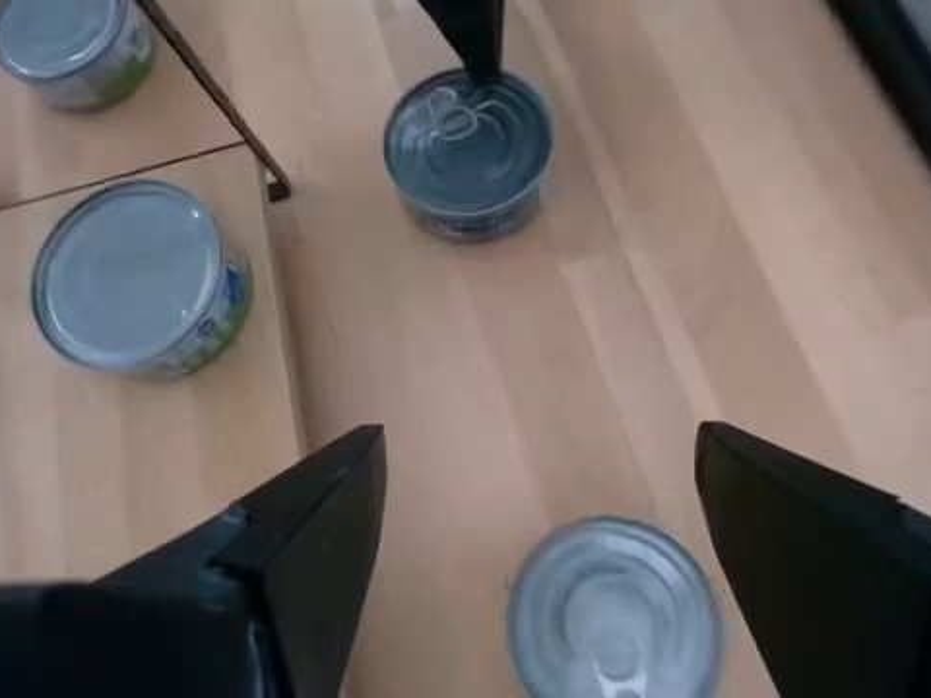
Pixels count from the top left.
200 mm of clearance, enough for the tin at pixel (466, 136)?
(a) No
(b) Yes
(b) Yes
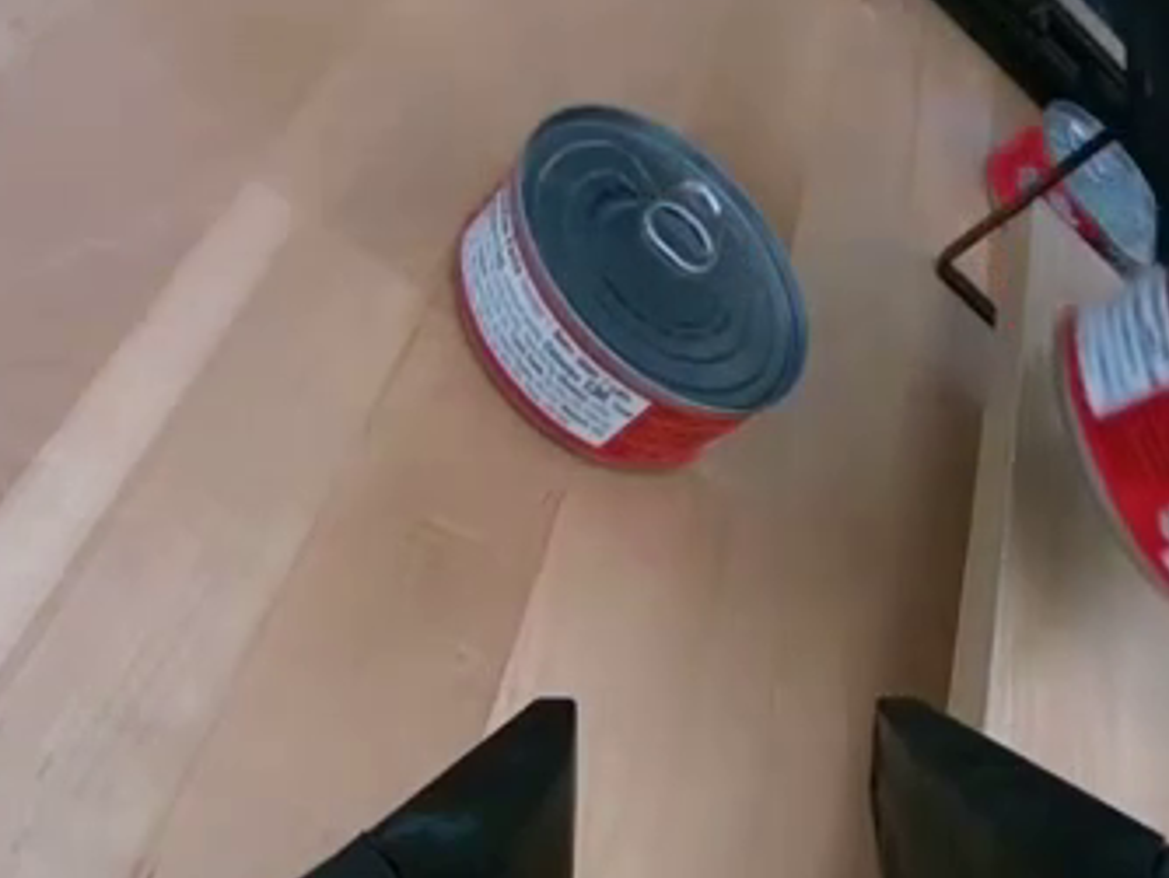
200 mm of clearance, enough for the red-labelled tin at pixel (635, 323)?
(a) Yes
(b) No
(a) Yes
